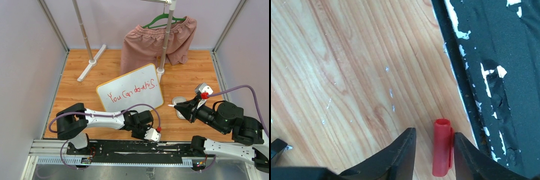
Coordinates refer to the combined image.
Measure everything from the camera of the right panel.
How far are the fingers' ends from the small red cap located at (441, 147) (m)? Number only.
0.011

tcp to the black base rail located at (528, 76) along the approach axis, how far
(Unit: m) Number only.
0.020

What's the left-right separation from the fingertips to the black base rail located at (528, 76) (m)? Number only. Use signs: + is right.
0.059

